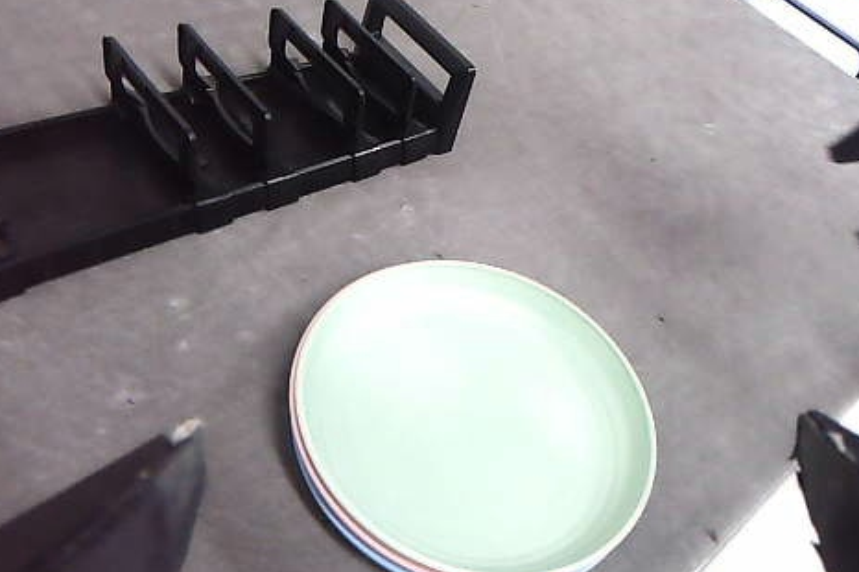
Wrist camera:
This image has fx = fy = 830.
Edge to edge, the green plate spans 20.7 centimetres.
